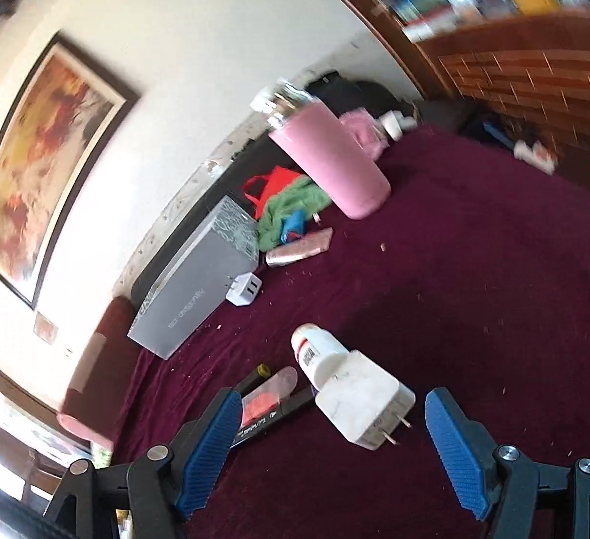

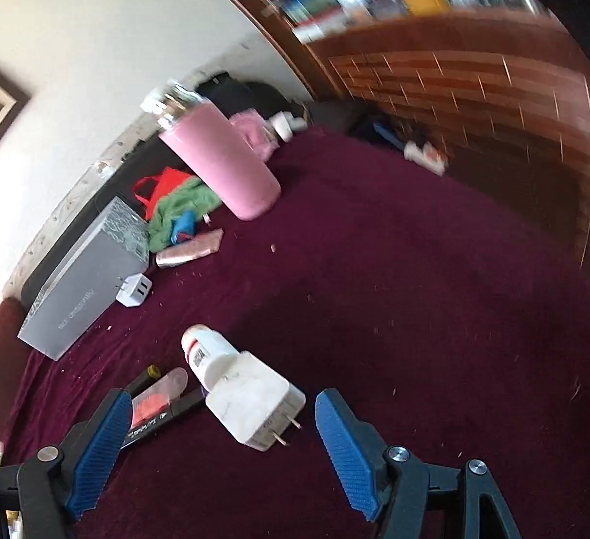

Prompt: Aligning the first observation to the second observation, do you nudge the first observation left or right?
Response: Left.

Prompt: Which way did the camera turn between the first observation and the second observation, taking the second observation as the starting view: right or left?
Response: Left.

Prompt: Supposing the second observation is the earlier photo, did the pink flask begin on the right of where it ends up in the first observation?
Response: No.

